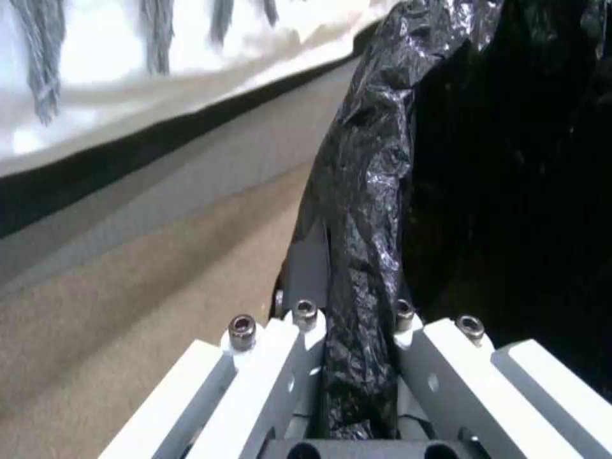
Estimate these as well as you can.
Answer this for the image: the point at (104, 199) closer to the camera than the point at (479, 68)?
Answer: No
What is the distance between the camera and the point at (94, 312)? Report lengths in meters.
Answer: 0.479
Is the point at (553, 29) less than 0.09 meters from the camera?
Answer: No
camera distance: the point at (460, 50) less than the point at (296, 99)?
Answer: Yes
